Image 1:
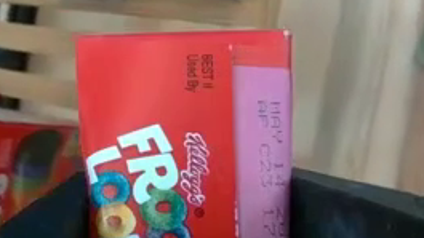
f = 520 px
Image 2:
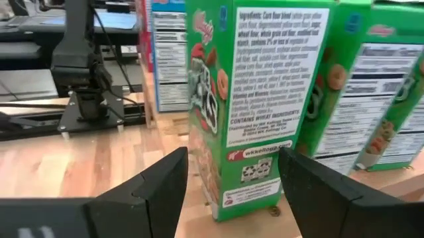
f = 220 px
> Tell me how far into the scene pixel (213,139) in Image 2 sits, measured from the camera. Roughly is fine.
4 in
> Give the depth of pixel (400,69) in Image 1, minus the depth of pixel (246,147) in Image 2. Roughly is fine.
13 in
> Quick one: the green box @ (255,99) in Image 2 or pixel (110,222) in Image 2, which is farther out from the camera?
The green box @ (255,99) in Image 2
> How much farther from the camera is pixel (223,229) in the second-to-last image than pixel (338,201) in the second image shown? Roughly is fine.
1 in
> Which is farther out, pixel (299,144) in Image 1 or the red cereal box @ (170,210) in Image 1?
Pixel (299,144) in Image 1
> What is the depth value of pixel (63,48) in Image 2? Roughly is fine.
15 in
